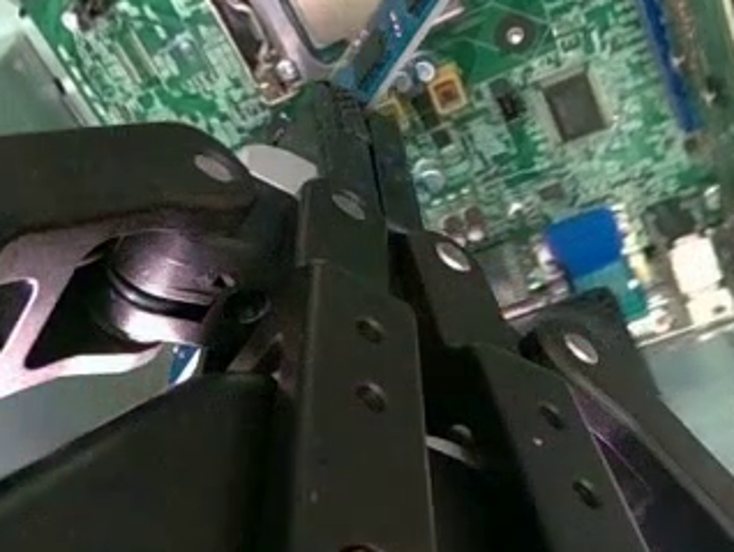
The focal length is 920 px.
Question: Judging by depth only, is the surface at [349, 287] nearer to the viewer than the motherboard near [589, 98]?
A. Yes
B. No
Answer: A

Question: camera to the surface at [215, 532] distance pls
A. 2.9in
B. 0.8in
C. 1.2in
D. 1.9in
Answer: A

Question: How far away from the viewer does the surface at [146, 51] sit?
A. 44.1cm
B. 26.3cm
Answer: B

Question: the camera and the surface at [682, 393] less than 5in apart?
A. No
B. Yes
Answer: A

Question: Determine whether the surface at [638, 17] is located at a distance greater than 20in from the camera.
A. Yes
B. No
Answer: B

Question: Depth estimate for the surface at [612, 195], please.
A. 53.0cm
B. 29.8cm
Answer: B

